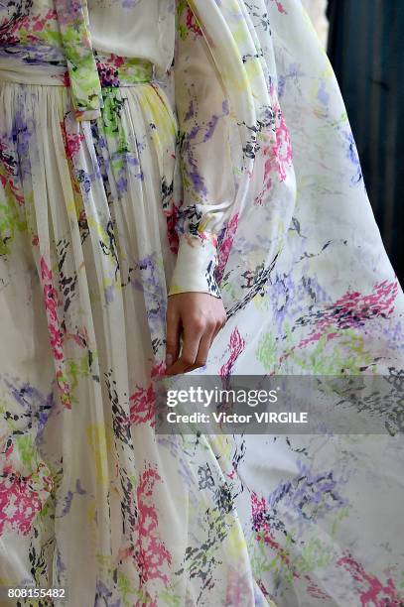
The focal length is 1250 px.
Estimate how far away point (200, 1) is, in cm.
190.6
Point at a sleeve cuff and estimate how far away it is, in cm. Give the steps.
Location: (196, 265)
Endpoints: (192, 291), (202, 232)
Apparent span = √((202 - 192)² + (291 - 232)²) = 60 px
True span ≈ 9.0 cm
Depth = focal length × true span / apparent span = 1250 × 9.0 / 60 = 187.5 cm
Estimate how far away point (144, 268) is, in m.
1.927
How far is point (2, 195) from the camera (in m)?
1.896
